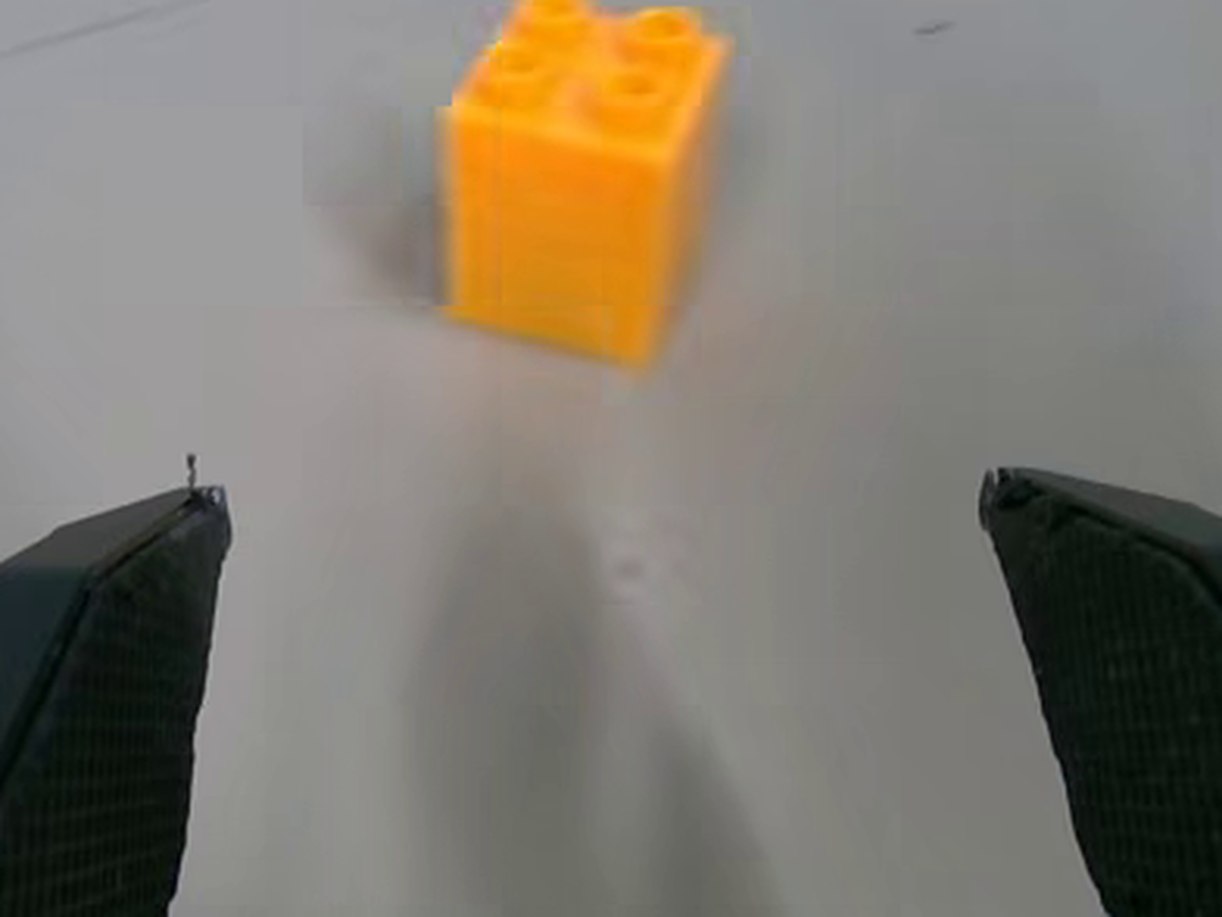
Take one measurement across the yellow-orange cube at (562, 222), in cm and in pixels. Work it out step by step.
Actual size ≈ 5.0 cm
Edges: (541, 341), (601, 7)
Apparent size = √((601 - 541)² + (341 - 7)²) = 339 px
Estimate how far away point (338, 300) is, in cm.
19.7
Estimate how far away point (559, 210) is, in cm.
17.0
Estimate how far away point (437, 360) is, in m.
0.189
